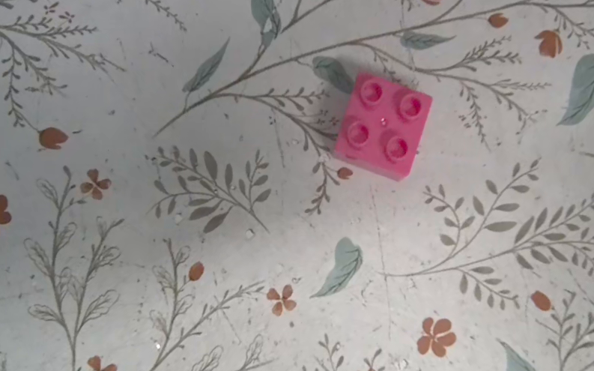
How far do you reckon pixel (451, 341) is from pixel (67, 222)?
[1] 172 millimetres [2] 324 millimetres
[1]

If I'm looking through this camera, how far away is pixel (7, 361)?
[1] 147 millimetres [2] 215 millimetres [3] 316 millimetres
[2]

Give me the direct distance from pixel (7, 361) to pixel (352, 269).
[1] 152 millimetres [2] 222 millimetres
[1]

